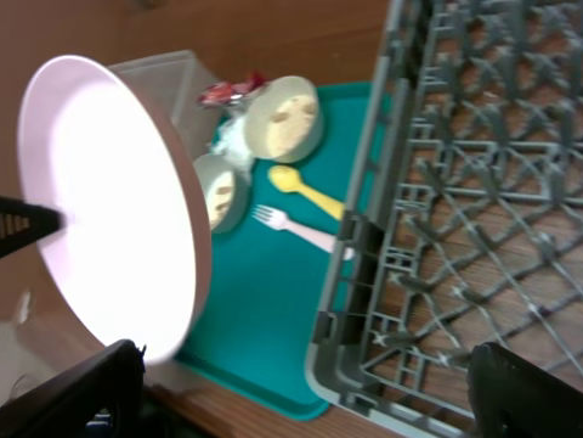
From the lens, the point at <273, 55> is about 0.639 meters away.
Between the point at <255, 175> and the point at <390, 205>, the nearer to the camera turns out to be the point at <390, 205>.
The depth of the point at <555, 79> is 0.368 meters.
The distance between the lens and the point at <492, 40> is 0.411 meters.
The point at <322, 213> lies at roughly 0.496 meters from the camera.
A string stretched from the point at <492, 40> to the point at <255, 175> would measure 0.341 meters.
